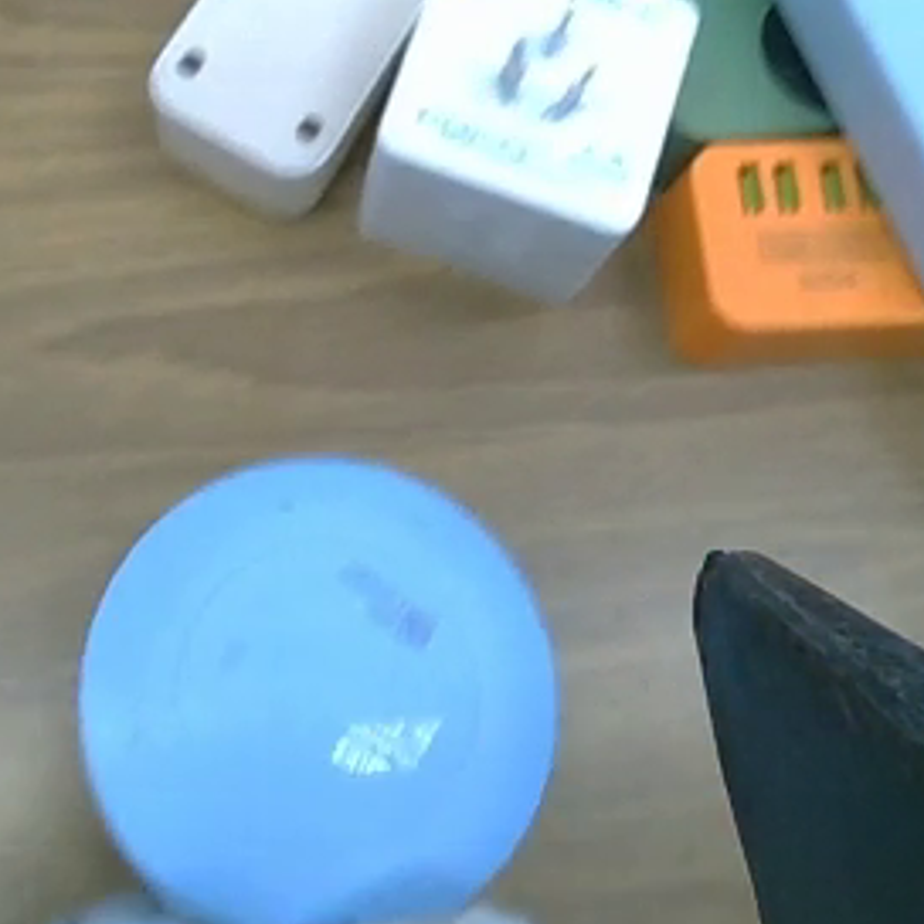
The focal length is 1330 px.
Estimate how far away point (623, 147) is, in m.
0.29
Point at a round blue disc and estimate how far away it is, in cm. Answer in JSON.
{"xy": [321, 674], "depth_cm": 27.6}
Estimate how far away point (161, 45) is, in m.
0.34
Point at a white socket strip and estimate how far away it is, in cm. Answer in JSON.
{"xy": [266, 79], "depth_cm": 31.3}
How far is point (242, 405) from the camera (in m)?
0.32
